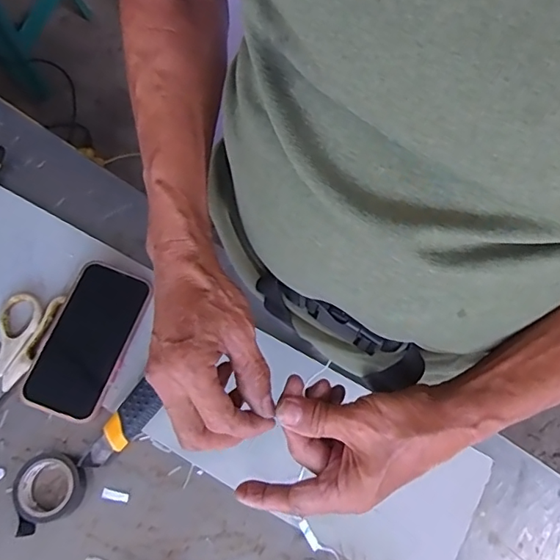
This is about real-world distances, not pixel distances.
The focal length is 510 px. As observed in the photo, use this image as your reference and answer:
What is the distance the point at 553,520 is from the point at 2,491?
50.1 cm

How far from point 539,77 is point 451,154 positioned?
50 millimetres

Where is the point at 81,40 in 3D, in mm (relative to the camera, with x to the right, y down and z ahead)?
(-629, -761, 1636)

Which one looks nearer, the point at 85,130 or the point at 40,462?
the point at 40,462

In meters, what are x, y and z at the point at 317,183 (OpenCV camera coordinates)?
(0.021, -0.053, 0.279)

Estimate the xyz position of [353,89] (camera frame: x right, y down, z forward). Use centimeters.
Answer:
(3.5, -9.0, 24.0)

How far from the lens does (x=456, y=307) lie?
0.303 metres

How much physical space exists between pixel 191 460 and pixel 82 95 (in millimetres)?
1350

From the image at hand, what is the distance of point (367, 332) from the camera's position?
34.3 cm

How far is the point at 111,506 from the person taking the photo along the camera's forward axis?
0.469 meters

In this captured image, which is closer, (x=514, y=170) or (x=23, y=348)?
(x=514, y=170)

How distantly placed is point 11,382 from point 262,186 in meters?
0.344

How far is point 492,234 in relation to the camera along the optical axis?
264 millimetres

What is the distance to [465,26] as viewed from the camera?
197mm

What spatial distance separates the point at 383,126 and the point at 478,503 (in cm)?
36.9

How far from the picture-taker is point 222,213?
436mm

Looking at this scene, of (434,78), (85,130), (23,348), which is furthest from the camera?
(85,130)

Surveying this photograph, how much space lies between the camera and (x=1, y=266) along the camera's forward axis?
549 mm

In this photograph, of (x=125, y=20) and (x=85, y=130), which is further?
(x=85, y=130)

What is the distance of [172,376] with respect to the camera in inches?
12.53

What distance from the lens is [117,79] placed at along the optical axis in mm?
1537

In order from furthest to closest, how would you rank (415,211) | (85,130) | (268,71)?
(85,130) > (268,71) > (415,211)

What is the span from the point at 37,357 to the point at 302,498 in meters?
0.305
